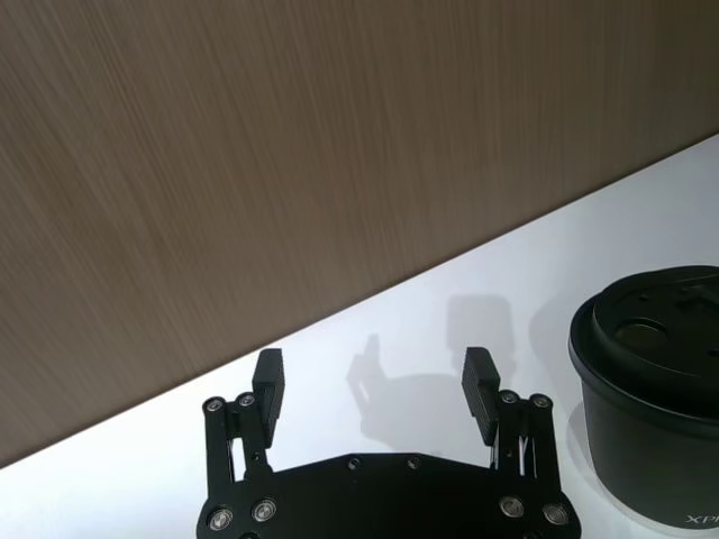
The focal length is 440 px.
Relative to the camera, point [181, 421] sits at a depth of 13.6 inches.
How much farther point [364, 220] is than point [342, 38] from the camera: 2.8 inches.
Looking at point [444, 501] and point [415, 135], what sits nearer the lens is point [444, 501].
Comparing point [504, 489] and point [707, 308], the more distant object is point [707, 308].
Point [181, 421] lies at a distance from point [364, 220] of about 9.0 inches.
